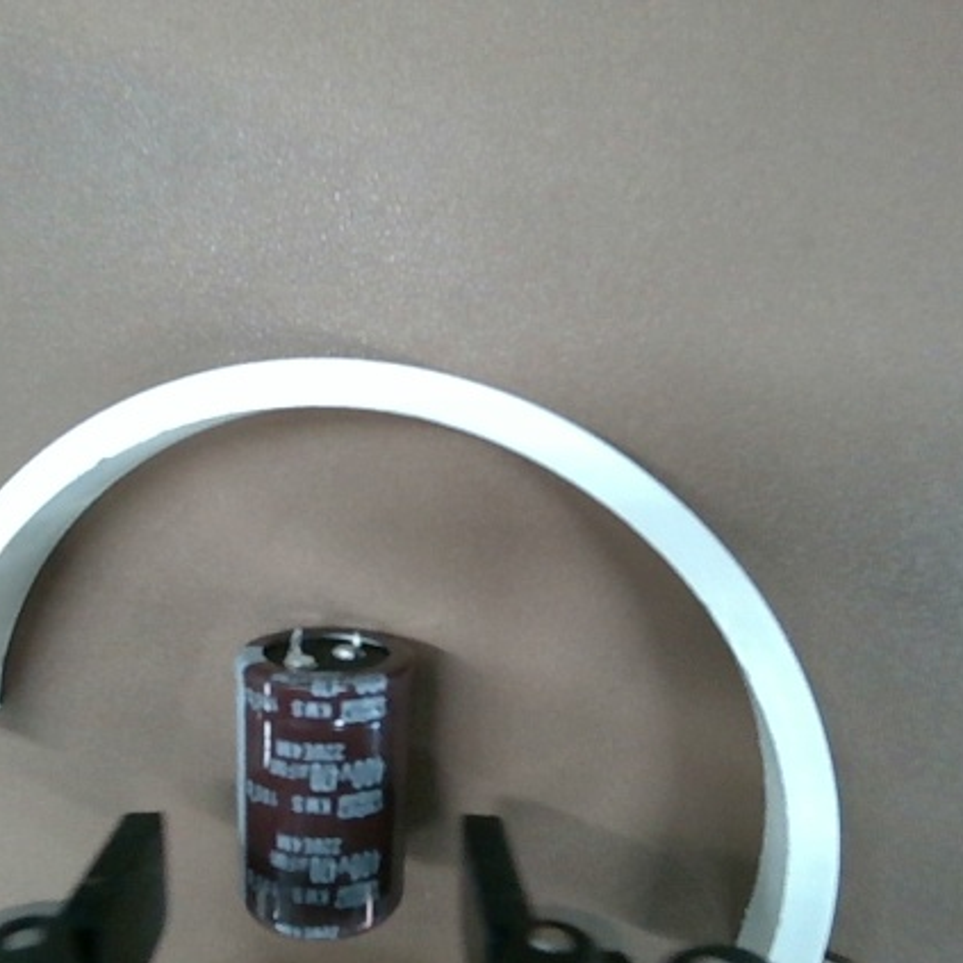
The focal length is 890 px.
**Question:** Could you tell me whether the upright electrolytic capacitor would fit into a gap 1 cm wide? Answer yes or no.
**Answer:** No.

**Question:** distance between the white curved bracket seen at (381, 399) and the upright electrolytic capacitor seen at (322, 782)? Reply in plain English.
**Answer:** 6.1 cm

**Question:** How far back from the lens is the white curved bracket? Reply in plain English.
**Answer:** About 13.2 cm from the camera.

